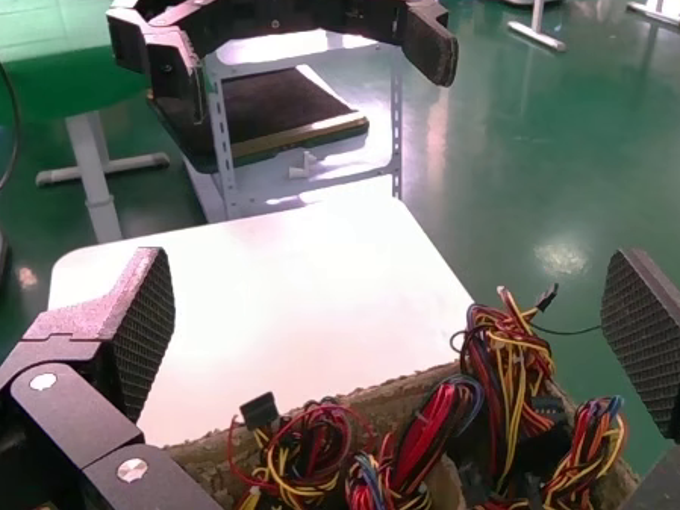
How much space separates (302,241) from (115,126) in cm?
220.0

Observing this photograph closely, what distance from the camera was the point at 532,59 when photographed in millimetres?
3432

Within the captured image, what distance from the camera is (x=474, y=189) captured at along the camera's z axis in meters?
2.393

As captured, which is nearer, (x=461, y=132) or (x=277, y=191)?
(x=277, y=191)

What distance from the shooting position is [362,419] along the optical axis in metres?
0.410

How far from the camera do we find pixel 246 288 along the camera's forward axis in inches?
36.63

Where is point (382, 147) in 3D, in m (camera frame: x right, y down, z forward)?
(0.121, -0.308, 1.879)

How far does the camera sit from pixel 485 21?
3.991 meters

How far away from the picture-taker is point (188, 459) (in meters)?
0.406

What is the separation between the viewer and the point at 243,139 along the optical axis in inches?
68.22

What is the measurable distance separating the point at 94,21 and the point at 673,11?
12.834 feet

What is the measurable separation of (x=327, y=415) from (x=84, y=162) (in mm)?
1180

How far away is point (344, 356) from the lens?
0.817m

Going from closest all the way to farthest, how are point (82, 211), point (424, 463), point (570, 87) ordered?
point (424, 463)
point (82, 211)
point (570, 87)

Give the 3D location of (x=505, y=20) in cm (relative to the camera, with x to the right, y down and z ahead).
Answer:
(101.1, -144.2, 398.1)

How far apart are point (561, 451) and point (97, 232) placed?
4.315 feet

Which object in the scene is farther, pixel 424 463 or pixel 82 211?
pixel 82 211

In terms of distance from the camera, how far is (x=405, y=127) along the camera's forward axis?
2.835m

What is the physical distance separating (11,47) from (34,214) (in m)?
1.177

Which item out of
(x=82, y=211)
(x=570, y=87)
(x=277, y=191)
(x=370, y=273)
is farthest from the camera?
(x=570, y=87)

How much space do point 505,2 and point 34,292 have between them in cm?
356.0

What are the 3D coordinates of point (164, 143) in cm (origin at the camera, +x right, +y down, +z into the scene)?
(-74.4, -47.6, 278.2)
